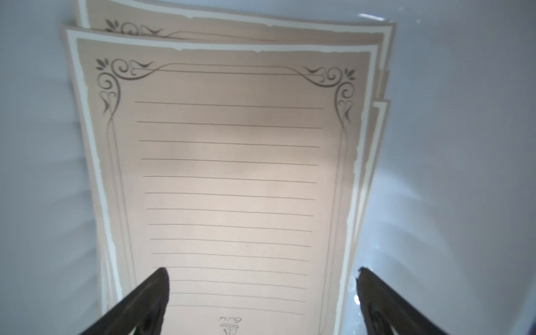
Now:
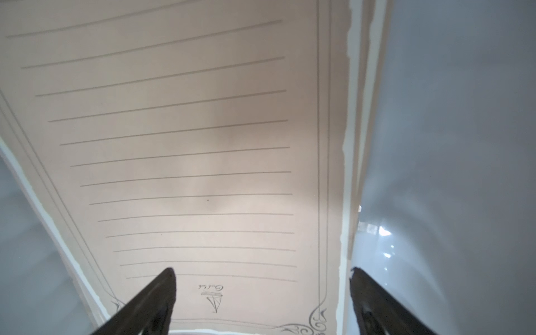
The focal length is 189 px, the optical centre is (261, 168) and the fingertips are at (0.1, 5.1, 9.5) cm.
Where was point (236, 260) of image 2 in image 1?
[257, 295]
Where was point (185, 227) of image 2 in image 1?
[224, 264]
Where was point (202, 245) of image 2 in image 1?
[233, 281]
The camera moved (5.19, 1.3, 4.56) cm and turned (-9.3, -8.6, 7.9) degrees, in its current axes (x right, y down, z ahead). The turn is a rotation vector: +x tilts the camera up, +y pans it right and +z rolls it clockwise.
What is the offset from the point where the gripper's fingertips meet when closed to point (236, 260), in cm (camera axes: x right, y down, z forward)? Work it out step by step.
Match in image 1: (257, 295)
Lens distortion: small
With the camera's turn undone = (257, 295) rotated by (9.3, 8.6, -7.9) degrees = (299, 254)
Shift in x = 299 - 236 = 63 px
Pixels from centre = 299 - 261 = 38 px
Depth = (focal length * move right - pixels from centre * move ahead) / shift = (189 * 5.19 - 38 * 4.56) / 63 = (980.91 - 173.28) / 63 = 807.63 / 63 = 12.8 cm
Right of the camera ≈ -1.7 cm
Down from the camera ≈ 5.8 cm
From the fingertips = (right, down, depth) - fingertips = (-1.7, 5.8, 12.8) - (0.1, 5.1, 9.5) = (-1.8, 0.7, 3.3) cm
Would the fingertips close on that exact spot? no
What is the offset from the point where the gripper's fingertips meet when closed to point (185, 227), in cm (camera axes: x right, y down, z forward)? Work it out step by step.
Match in image 1: (224, 264)
Lens distortion: small
With the camera's turn undone = (224, 264) rotated by (9.3, 8.6, -7.9) degrees = (265, 229)
Shift in x = 265 - 185 = 80 px
Pixels from centre = 265 - 261 = 4 px
Depth = (focal length * move right - pixels from centre * move ahead) / shift = (189 * 5.19 - 4 * 4.56) / 80 = (980.91 - 18.24) / 80 = 962.67 / 80 = 12.0 cm
Right of the camera ≈ -4.9 cm
Down from the camera ≈ 3.5 cm
From the fingertips = (right, down, depth) - fingertips = (-4.9, 3.5, 12.0) - (0.1, 5.1, 9.5) = (-5.0, -1.6, 2.5) cm
Would the fingertips close on that exact spot? no
